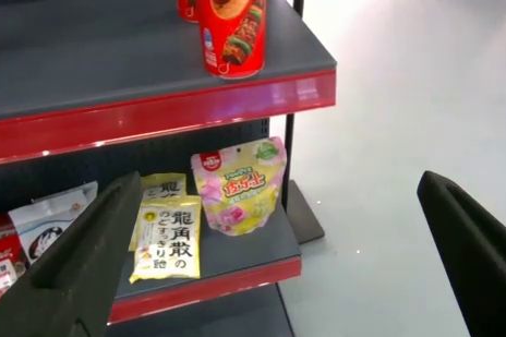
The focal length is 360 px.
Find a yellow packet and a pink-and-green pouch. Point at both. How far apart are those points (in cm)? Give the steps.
Yellow packet: pixel (165, 236), depth ≈ 72.8 cm
Pink-and-green pouch: pixel (238, 187), depth ≈ 67.4 cm
Gap in the image plane ≈ 17.9 cm
Depth gap = 72.8 - 67.4 = 5.4 cm
Distance = sqrt(gap in the image plane^2 + depth gap^2) = sqrt(17.9^2 + 5.4^2) = 18.7 cm
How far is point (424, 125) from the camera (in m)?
1.88
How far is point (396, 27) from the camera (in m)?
2.41
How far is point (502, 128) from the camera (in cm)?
189.8
